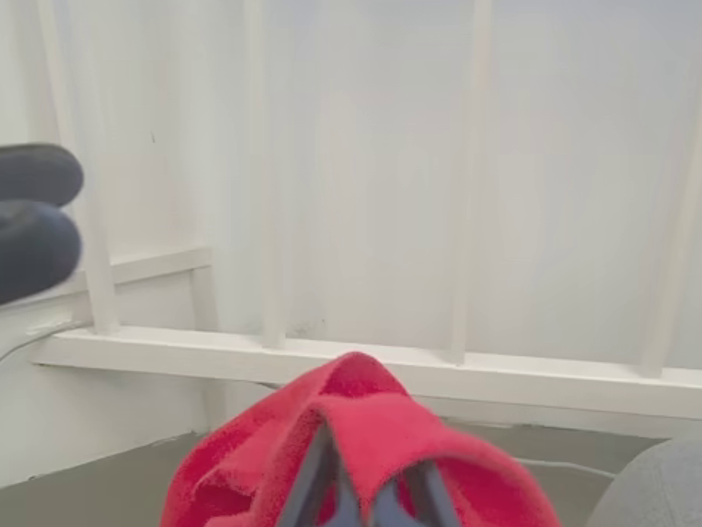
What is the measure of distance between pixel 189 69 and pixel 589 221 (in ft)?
1.77

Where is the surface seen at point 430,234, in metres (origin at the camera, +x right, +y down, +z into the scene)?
(0.108, -0.038, 0.992)

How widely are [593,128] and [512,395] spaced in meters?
0.37

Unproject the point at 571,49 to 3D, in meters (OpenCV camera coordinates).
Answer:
(0.267, -0.259, 0.886)

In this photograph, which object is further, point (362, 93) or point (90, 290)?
point (362, 93)

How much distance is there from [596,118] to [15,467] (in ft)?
2.74

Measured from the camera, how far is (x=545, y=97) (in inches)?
35.83

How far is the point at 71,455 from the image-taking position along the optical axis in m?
0.89

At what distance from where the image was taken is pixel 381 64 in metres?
0.93

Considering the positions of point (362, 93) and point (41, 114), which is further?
point (362, 93)

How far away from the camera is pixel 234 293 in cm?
96.3

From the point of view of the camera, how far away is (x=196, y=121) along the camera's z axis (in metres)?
0.87

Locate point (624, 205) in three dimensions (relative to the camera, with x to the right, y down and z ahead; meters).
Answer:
(0.352, -0.074, 0.930)

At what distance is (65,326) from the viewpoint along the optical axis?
32.76 inches

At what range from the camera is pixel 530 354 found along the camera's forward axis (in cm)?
101.2

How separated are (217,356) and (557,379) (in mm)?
366

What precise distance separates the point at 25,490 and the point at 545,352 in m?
0.70

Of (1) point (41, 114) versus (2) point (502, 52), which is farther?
(2) point (502, 52)

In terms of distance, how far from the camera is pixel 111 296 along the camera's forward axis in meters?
0.81

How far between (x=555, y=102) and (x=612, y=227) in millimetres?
180

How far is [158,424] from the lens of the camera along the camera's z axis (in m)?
0.96
